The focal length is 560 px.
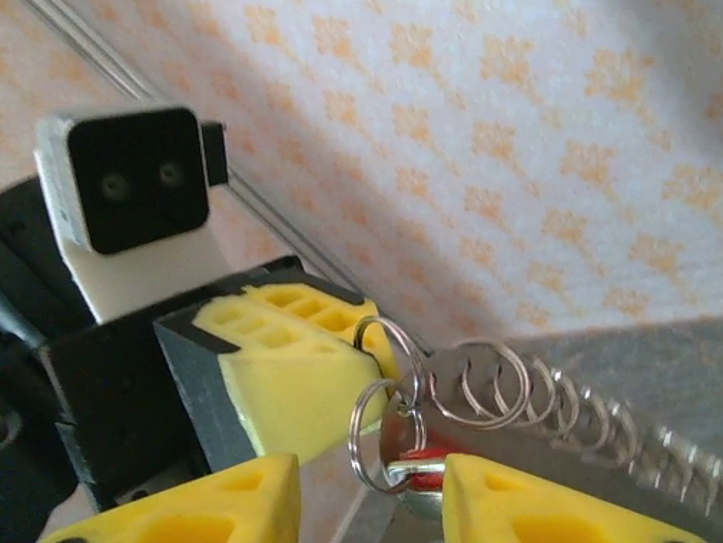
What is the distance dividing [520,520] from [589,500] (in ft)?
0.035

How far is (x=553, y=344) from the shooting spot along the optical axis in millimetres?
731

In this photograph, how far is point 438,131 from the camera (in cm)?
59.1

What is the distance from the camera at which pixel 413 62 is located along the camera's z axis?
0.540 meters

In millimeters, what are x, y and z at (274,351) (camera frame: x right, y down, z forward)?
(-21, 20, 137)

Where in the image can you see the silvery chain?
[539, 396]

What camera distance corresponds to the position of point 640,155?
0.483m

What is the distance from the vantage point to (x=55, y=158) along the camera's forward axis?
160 mm

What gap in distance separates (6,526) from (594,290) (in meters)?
0.593

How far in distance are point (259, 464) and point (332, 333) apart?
0.213 ft

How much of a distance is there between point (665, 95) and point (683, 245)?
16.6cm

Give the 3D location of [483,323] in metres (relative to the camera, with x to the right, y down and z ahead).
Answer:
(0.183, 0.077, 0.836)

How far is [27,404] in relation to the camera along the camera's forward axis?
24.8 cm

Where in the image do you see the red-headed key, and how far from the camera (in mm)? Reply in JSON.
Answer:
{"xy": [420, 470], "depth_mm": 129}

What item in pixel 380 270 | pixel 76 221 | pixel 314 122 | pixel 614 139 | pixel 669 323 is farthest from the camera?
pixel 380 270

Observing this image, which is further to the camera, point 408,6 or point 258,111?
point 258,111

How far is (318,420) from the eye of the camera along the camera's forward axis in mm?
133

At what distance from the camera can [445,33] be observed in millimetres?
495

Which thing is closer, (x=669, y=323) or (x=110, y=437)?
(x=110, y=437)
